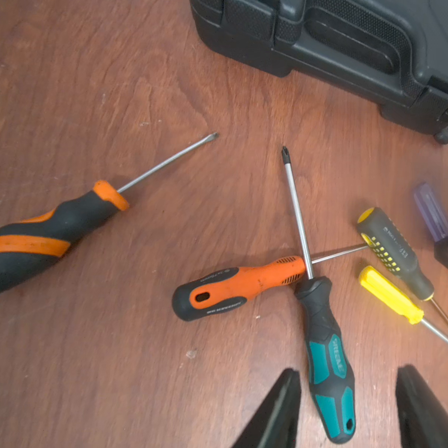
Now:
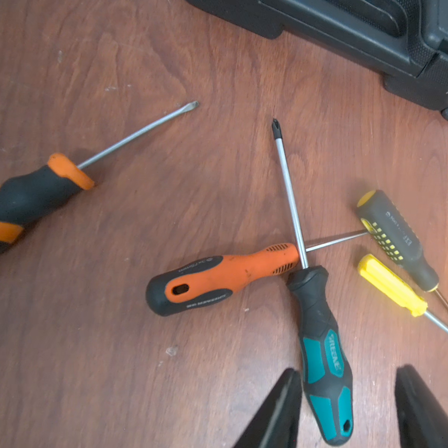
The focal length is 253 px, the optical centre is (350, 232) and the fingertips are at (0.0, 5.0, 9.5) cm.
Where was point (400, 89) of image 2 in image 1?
[395, 116]
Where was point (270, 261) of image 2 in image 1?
[280, 272]
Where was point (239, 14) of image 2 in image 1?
[254, 58]
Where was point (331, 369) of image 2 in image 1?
[335, 370]
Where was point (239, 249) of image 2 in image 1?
[252, 262]
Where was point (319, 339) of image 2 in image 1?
[323, 342]
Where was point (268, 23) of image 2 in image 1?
[279, 64]
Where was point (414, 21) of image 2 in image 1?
[406, 61]
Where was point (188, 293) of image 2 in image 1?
[209, 301]
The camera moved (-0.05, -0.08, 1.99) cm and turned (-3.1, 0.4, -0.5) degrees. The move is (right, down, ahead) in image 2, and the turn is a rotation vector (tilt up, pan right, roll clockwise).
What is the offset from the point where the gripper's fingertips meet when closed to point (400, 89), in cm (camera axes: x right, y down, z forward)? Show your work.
In image 1: (395, 116)
Lens distortion: small
With the camera's turn undone = (395, 116) rotated by (3.1, -0.4, 0.5) degrees = (395, 100)
Disparity in y = 100 - 89 = 11 px
Pixels from centre = 100 - 232 = -132 px
Depth = (focal length * move down - pixels from centre * move ahead) / disparity = (253 * (-0.08) - (-132) * 1.99) / 11 = (-20.24 - (-262.68)) / 11 = 242.44 / 11 = 22.0 cm
Right of the camera ~ 4.4 cm
Down from the camera ~ -11.6 cm
From the fingertips = (right, down, depth) - fingertips = (4.4, -11.6, 22.0) - (0.0, 5.0, 9.5) = (4.4, -16.6, 12.5) cm
Between the fingers? no
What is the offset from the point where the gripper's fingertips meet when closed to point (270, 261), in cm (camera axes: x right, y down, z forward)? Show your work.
In image 1: (280, 272)
Lens distortion: small
With the camera's turn undone = (280, 272) rotated by (3.1, -0.4, 0.5) degrees = (278, 258)
Disparity in x = 278 - 270 = 8 px, too small to triangulate
Depth by eye ~ 16.3 cm
Right of the camera = (x - centre x) * depth / focal length = (270 - 350) * 16.3 / 253 = -5.2 cm
Down from the camera = (y - centre y) * depth / focal length = (261 - 232) * 16.3 / 253 = 1.9 cm
From the fingertips = (right, down, depth) - fingertips = (-5.2, 1.9, 16.3) - (0.0, 5.0, 9.5) = (-5.2, -3.1, 6.8) cm
Between the fingers? no
